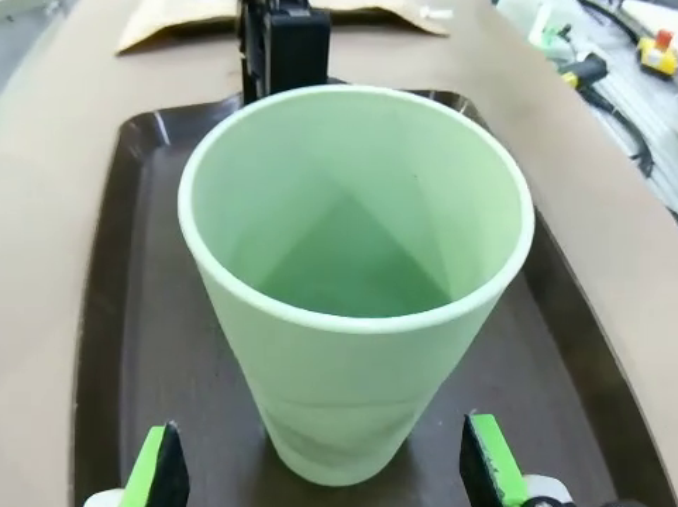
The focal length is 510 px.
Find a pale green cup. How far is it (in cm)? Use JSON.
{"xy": [358, 221], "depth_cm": 18.4}
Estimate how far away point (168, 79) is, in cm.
44.7
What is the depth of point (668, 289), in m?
0.334
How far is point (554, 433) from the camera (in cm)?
25.8
